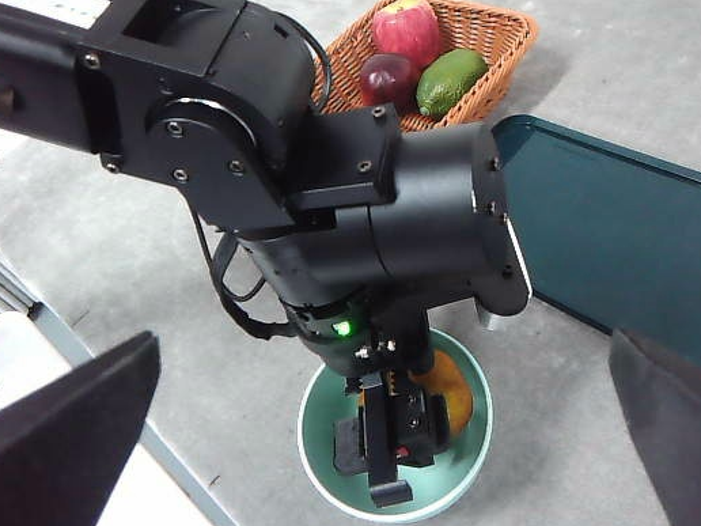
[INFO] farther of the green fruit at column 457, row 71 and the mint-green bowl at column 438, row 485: The green fruit.
